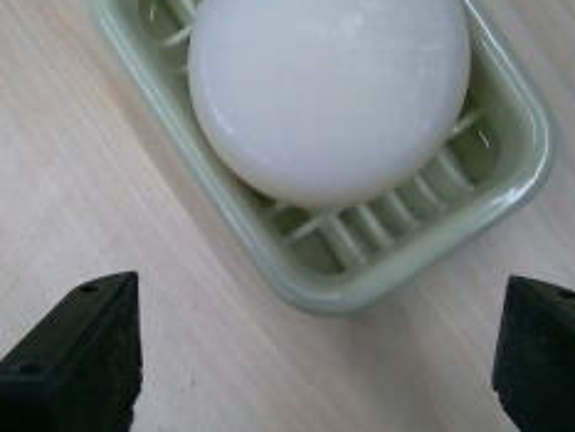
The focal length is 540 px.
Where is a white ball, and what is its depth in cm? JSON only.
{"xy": [329, 50], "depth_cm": 11.7}
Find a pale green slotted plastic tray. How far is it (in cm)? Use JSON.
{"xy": [336, 257], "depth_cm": 16.2}
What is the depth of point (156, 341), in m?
0.18
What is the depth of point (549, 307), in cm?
8.4
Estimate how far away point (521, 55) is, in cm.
16.3
